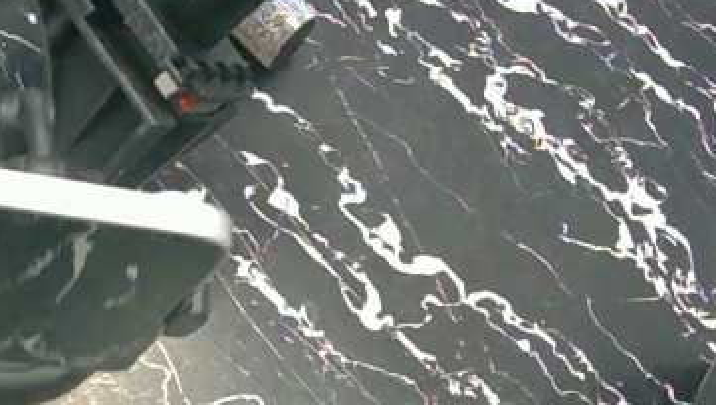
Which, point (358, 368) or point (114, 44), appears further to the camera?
point (358, 368)

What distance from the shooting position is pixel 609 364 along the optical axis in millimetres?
509

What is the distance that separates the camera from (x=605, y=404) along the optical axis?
1.624 feet

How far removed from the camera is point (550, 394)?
1.584 ft

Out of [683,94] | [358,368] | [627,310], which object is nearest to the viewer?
[358,368]

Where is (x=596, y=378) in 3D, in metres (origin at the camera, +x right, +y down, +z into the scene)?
(0.134, 0.101, 0.500)

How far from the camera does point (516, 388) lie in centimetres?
47.5

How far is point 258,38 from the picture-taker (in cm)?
48.2

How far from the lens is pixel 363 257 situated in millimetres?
474

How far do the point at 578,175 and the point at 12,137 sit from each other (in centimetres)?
34.4

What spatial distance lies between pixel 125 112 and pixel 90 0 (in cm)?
4.6

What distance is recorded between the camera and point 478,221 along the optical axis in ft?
1.70

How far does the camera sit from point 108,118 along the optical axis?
366mm

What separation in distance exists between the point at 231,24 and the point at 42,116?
0.09 m

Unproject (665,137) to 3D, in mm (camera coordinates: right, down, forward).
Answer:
(201, -40, 612)

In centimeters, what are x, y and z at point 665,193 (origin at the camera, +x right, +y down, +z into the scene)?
(19.5, -0.4, 58.9)

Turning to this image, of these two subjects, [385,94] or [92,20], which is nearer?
[92,20]

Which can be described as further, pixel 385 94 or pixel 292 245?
pixel 385 94

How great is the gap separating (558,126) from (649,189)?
72mm

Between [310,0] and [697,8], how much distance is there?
31.2 cm

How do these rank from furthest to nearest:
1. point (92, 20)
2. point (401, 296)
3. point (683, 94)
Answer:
1. point (683, 94)
2. point (401, 296)
3. point (92, 20)

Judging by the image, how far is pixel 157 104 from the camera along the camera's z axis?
0.35 meters

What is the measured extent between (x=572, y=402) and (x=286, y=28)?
0.846 ft
